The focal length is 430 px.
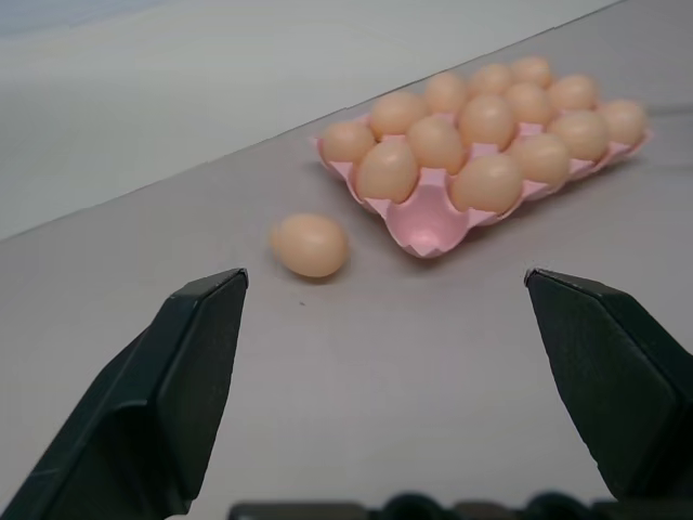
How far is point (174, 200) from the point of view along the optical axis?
11.59 inches

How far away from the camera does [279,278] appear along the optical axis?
25.0 centimetres

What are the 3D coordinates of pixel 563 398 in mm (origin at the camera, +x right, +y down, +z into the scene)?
(43, 27, 85)

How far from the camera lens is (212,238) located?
0.27 metres

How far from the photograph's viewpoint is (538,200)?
30.9 centimetres

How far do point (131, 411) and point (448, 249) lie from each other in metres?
0.22

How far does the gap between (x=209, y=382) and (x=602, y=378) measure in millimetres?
69

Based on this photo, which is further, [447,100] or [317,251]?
[447,100]

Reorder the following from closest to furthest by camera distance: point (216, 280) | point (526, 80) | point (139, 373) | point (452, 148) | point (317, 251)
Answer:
point (139, 373)
point (216, 280)
point (317, 251)
point (452, 148)
point (526, 80)

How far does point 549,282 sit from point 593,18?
2.010 ft

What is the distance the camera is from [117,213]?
286 mm

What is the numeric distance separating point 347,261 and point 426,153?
0.09 m

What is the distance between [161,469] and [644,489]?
0.07 meters

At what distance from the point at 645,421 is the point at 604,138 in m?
0.29

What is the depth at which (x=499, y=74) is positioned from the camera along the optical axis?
13.43 inches

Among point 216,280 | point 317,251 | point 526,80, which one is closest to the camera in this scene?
point 216,280

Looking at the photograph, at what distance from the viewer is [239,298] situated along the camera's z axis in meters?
0.10

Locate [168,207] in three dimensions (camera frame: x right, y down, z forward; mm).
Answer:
(-121, -38, 288)

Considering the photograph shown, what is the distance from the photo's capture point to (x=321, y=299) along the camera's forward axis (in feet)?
0.79

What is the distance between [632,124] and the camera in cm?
30.6

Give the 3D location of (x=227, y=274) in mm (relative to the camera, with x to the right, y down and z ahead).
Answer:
(-27, 3, 96)

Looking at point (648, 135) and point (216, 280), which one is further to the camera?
point (648, 135)
